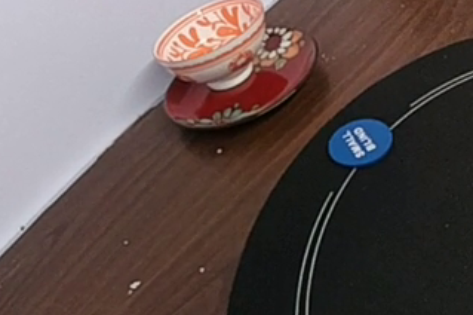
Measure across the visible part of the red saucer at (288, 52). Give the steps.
Actual size: about 15.1 cm
Opposite edges: (175, 121), (315, 43)
Size in the image = sqrt((315 - 175)^2 + (121 - 43)^2) = 160 px
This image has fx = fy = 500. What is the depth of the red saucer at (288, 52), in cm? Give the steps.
Depth = focal length * actual size / size in the image = 500 * 15.1 / 160 = 47.2 cm
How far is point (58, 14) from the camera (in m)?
0.456
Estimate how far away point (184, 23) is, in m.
0.501
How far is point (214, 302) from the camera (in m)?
0.321
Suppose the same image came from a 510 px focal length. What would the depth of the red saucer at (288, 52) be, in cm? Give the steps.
Depth = focal length * actual size / size in the image = 510 * 15.1 / 160 = 48.1 cm
